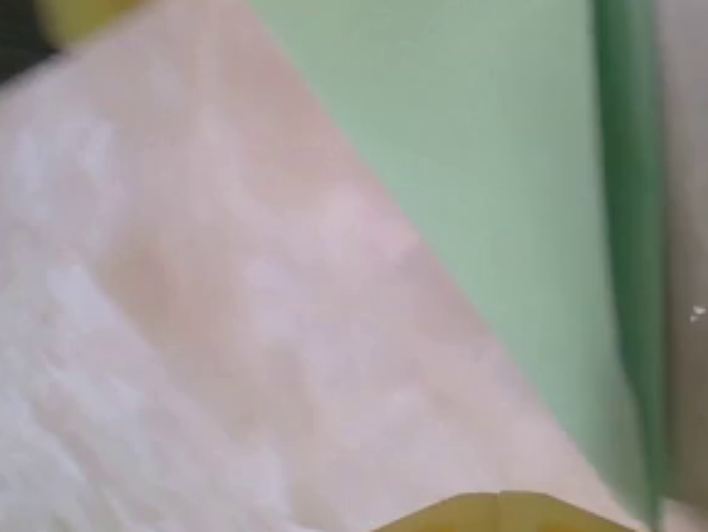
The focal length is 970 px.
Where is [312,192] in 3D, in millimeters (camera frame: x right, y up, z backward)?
(-5, 10, -127)

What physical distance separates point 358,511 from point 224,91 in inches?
2.43

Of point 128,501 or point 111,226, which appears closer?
point 111,226

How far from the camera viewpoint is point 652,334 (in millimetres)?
91

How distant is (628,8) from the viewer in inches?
3.24

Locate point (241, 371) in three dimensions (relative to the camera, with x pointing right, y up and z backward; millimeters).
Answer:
(-17, -16, -154)

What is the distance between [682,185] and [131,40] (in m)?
0.095

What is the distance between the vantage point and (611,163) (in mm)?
89

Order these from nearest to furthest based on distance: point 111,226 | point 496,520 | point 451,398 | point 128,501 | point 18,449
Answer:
point 496,520
point 451,398
point 111,226
point 128,501
point 18,449

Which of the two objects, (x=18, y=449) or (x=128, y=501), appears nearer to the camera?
(x=128, y=501)

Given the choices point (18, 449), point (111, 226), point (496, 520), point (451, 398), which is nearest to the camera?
point (496, 520)

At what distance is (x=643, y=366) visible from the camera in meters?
0.093

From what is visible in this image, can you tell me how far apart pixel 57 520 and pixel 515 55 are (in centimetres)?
18.6

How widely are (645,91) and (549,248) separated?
0.069 ft

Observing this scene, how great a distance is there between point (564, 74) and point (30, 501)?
200mm

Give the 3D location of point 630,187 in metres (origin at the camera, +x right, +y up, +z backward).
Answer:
(0.026, 0.007, -0.088)

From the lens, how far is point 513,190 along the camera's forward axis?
99 mm

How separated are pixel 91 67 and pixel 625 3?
0.104 metres

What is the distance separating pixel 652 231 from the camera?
0.088m

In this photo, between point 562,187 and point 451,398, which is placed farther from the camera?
point 451,398

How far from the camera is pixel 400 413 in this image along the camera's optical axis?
0.415 ft

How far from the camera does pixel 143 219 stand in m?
0.164

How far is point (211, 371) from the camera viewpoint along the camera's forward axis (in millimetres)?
162
